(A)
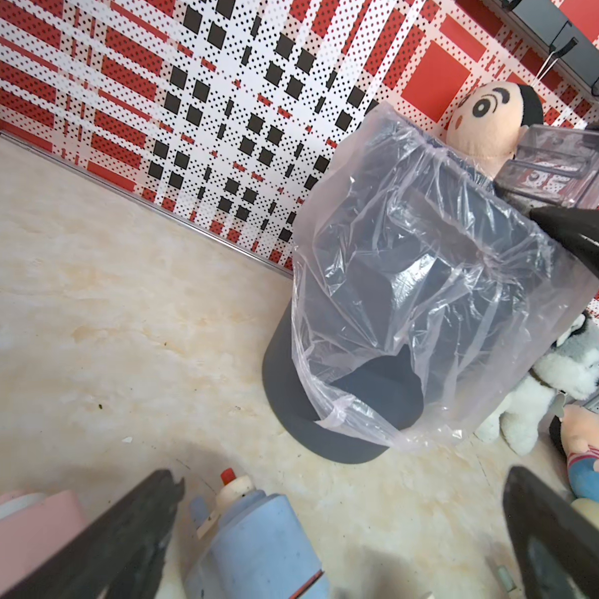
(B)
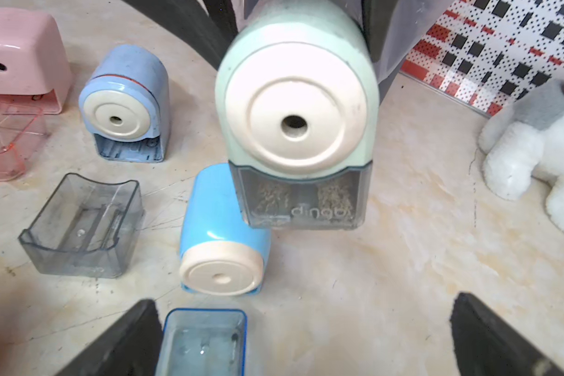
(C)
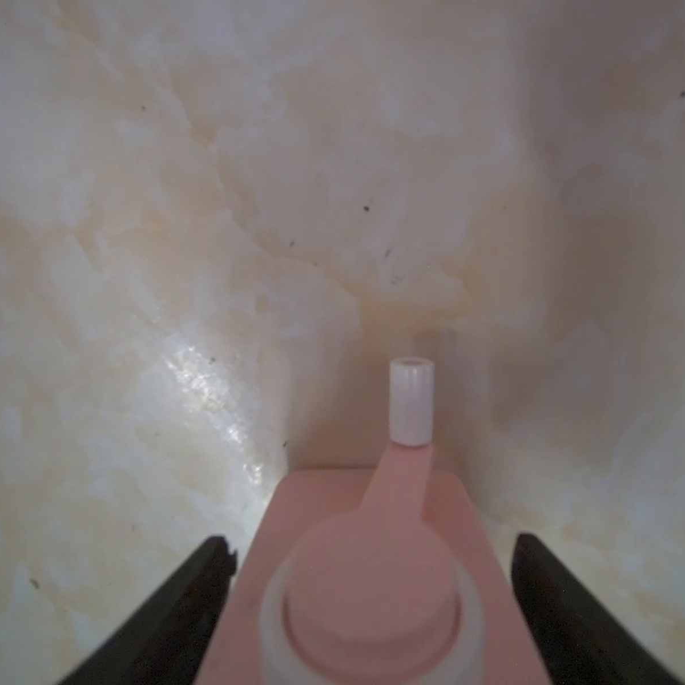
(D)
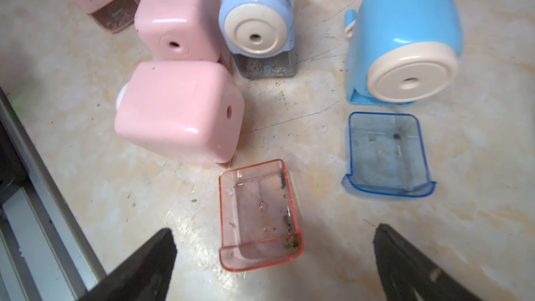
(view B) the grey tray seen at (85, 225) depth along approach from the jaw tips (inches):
5
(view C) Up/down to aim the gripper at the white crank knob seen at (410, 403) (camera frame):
up
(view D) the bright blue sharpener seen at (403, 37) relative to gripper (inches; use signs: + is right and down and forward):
(3, -3, 3)
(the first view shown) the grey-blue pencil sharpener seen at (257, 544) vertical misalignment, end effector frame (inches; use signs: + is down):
5
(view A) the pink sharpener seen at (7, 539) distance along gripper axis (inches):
1
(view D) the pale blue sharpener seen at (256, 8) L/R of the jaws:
left
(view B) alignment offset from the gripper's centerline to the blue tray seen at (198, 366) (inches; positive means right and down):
(-3, 5)
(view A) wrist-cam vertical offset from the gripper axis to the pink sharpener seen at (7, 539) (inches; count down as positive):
3
